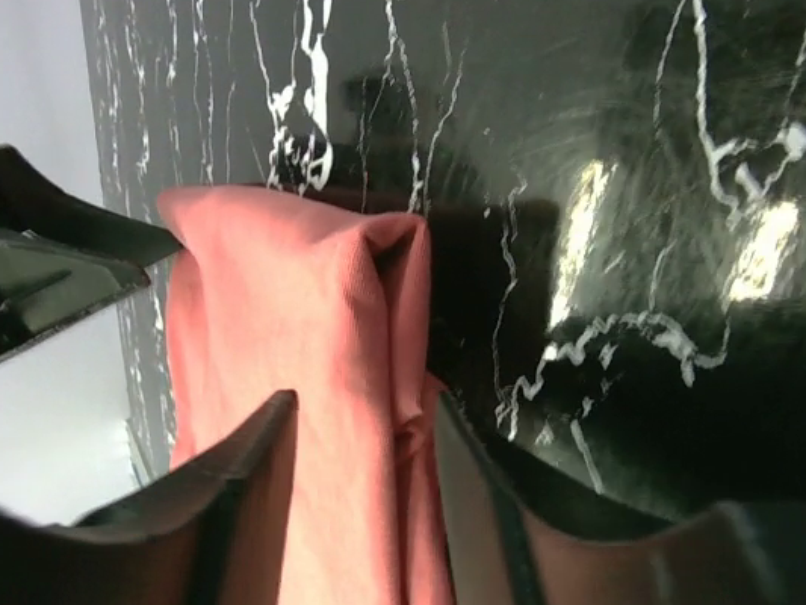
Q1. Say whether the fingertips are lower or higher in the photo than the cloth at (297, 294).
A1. In the photo, the fingertips appear lower than the cloth at (297, 294).

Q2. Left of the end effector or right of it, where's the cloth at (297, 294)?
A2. The side of the gripper that the cloth is on is the left.

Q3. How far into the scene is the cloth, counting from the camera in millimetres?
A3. Relative to the camera, the cloth sits at a depth of 178mm.

